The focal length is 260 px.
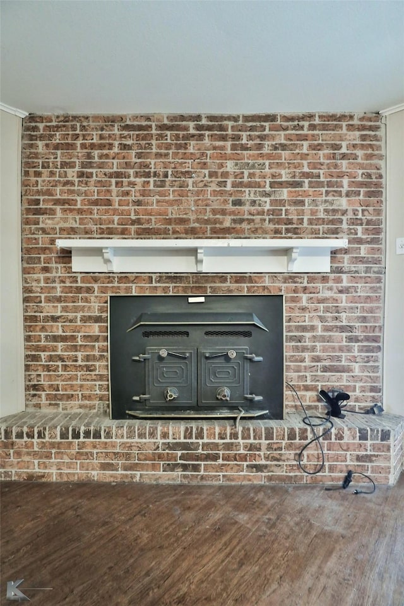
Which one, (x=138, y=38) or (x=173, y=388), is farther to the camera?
(x=173, y=388)

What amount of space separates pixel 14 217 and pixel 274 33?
6.08 feet

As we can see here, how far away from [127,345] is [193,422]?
0.67m

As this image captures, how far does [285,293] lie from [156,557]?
1577 millimetres

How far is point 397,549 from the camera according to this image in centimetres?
121

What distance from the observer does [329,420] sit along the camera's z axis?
1.68 meters

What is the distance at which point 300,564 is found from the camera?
3.70 feet

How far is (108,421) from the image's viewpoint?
172cm

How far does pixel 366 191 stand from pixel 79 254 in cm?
203

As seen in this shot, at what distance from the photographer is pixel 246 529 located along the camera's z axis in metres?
1.29

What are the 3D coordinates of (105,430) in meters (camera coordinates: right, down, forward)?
(-0.61, 0.80, 1.65)

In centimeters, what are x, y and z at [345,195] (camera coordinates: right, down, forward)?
(100, -75, 183)

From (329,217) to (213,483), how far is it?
1913 millimetres

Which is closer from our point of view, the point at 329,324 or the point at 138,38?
the point at 138,38

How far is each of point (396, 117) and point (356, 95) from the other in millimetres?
344

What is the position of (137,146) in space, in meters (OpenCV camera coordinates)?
(-0.45, -1.09, 1.83)

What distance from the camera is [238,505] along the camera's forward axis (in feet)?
4.75

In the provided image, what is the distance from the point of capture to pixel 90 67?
1454 mm

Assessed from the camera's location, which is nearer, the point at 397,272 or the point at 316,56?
the point at 316,56

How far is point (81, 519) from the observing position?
4.44 ft

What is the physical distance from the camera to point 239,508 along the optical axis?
1.43 metres
